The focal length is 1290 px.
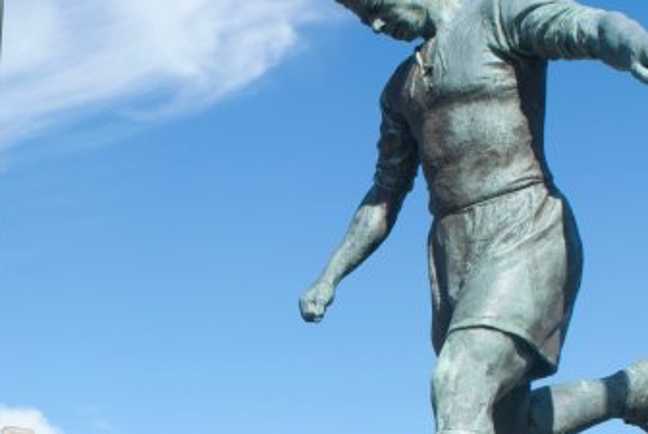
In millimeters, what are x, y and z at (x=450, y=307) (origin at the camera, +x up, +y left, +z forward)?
(-310, -427, 4426)

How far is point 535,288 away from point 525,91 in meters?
0.69

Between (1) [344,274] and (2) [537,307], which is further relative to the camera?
(1) [344,274]

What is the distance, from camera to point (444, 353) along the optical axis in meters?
4.04

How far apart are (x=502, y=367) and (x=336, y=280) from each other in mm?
1036

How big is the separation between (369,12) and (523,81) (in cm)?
60

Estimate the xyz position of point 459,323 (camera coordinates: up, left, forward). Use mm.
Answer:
(-336, -427, 4108)

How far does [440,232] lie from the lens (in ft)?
14.6

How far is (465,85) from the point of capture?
438 centimetres

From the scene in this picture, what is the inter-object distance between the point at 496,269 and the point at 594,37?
765 mm

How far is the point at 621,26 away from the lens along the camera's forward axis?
3888 mm

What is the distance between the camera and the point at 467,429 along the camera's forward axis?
390 centimetres

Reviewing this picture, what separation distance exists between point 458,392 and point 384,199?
1245mm

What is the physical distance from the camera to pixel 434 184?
14.7 ft

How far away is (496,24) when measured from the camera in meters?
4.38

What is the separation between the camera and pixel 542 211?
169 inches

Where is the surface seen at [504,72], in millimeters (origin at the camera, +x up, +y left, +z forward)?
(470, -587, 4363)

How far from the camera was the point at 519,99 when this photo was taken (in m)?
4.38

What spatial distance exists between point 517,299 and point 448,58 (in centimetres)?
88
